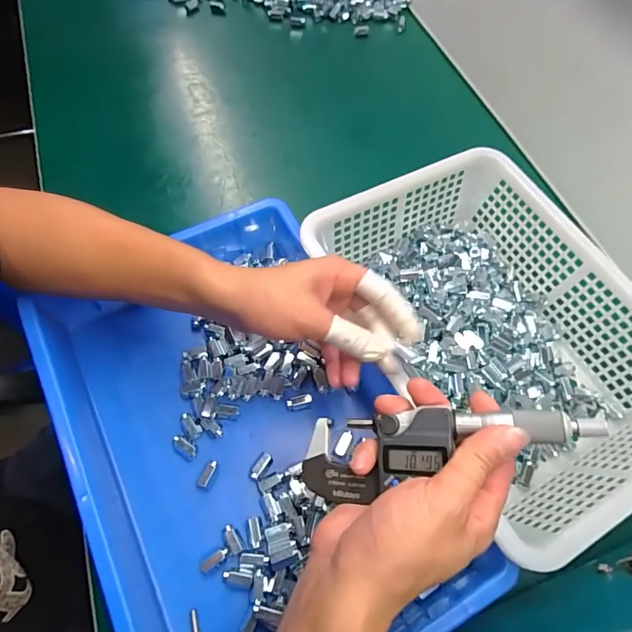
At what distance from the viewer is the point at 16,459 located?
540 millimetres

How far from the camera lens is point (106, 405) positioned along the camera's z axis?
15.24 inches

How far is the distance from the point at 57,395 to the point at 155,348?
9.5cm

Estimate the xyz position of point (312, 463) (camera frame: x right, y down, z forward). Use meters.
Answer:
(-0.002, 0.092, 0.272)

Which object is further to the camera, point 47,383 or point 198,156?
point 198,156

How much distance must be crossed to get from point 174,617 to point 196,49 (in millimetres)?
688

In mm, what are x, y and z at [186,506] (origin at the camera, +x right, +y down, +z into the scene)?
(-104, 153, 351)

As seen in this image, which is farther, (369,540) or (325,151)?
(325,151)

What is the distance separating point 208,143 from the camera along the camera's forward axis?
1.783ft

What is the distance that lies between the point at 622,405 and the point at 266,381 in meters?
0.327

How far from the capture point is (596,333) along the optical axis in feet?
1.333

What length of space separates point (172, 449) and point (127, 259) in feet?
0.534

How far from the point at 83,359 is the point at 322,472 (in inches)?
10.47

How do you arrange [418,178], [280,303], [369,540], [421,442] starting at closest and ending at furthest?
[369,540], [421,442], [280,303], [418,178]

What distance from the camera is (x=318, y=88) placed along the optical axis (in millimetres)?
608

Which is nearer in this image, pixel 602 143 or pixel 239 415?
pixel 239 415

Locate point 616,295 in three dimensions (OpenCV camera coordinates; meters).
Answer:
(0.263, -0.018, 0.383)

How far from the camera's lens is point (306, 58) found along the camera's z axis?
0.637m

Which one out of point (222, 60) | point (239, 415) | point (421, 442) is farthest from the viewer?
point (222, 60)

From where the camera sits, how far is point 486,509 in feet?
0.762

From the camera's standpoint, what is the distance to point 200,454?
0.366 metres

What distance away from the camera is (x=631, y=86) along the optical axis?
44.4cm

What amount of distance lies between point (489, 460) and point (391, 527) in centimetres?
6.2
